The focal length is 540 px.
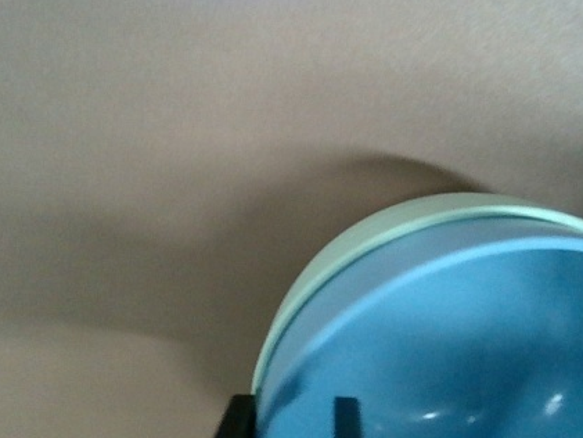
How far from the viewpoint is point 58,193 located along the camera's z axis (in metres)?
0.192

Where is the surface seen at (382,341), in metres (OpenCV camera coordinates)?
(0.036, 0.048, 0.206)

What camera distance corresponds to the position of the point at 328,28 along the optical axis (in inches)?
6.71

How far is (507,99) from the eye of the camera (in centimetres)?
17.9

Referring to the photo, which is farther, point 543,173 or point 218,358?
point 218,358

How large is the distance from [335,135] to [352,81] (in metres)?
0.019

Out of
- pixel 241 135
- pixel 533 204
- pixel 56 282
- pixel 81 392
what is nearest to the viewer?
pixel 533 204

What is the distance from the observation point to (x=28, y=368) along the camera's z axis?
22.2 cm

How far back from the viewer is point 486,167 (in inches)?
7.42

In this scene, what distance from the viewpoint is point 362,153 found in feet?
0.612

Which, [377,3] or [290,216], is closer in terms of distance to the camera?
[377,3]

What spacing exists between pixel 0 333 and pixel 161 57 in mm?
127

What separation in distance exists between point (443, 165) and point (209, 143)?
0.082 m

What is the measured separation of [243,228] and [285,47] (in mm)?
64

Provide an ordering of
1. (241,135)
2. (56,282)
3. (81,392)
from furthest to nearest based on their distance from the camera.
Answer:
(81,392) → (56,282) → (241,135)

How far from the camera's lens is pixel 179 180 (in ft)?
0.625

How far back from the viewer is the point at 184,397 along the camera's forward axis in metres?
0.229

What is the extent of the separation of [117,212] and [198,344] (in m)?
0.063

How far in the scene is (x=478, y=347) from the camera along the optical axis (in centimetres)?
20.7

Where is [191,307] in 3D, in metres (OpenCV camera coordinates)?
(-0.039, 0.034, 0.211)

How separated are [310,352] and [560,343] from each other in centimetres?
11.2

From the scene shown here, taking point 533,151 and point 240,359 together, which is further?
point 240,359

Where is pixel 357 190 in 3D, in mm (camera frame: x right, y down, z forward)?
(24, -10, 192)
